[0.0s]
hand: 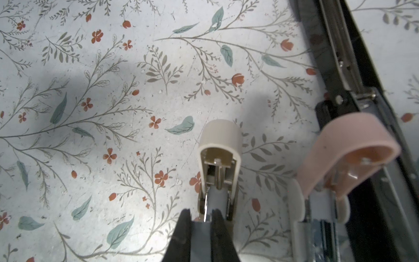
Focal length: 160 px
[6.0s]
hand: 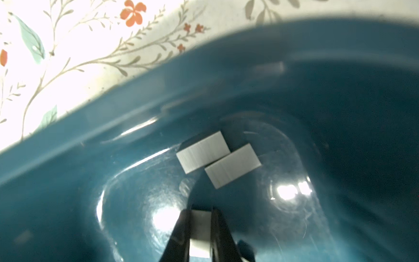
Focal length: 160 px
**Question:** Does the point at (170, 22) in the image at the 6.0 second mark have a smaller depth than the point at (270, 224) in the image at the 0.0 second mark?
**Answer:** yes

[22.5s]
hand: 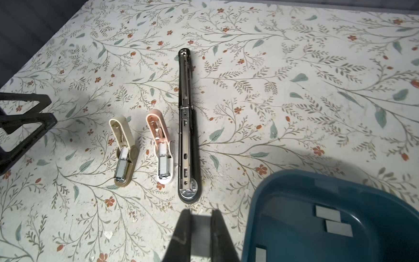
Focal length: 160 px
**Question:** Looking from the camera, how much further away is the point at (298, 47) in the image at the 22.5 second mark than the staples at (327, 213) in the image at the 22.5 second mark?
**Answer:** 0.125 meters

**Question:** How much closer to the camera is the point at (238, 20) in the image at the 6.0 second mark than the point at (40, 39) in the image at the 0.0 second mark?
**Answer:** 0.112 meters

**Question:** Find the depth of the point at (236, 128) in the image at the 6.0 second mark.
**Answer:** 0.085 meters

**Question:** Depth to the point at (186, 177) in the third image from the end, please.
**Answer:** 0.143 meters

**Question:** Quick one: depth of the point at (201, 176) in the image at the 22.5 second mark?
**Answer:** 0.260 meters

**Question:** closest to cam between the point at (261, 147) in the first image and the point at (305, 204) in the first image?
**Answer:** the point at (305, 204) in the first image

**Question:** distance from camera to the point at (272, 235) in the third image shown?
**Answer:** 0.215 meters

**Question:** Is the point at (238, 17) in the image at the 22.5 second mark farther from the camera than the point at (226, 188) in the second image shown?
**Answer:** yes

